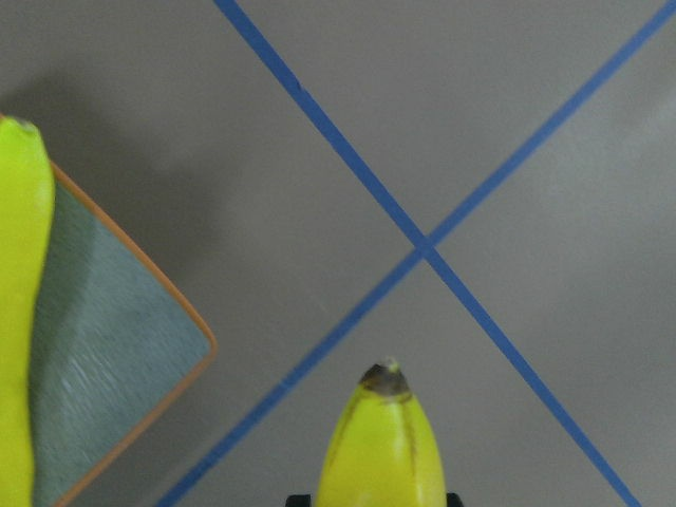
Using depth, how far is the surface at (501,252) from the surface at (72,396) in centimeters? Use a full sentence.
The real-world distance between the surface at (501,252) and the surface at (72,396) is approximately 27.7 cm.
camera to the surface at (447,208) distance pls
Answer in centimeters. Use a full sentence.
The distance from the camera to the surface at (447,208) is 33.9 cm.
Is distance camera to the surface at (501,252) smaller than 80 cm? True or false?
True.
What's the z-distance of the surface at (72,396) from the camera in centimeters? Use a full sentence.
The camera depth at the surface at (72,396) is 23.8 cm.
Work out how far the surface at (238,82) is from the camera's viewpoint. Answer in centimeters. Use a full sentence.
From where the picture was taken, the surface at (238,82) is about 31.2 cm away.
At what distance from the camera does the surface at (329,437) appear in centimeters? Use a full sentence.
Relative to the camera, the surface at (329,437) sits at a depth of 33.6 cm.
From this vantage point, how far off is the surface at (667,382) in centimeters? Use a full sentence.
In camera coordinates, the surface at (667,382) has a depth of 37.5 cm.
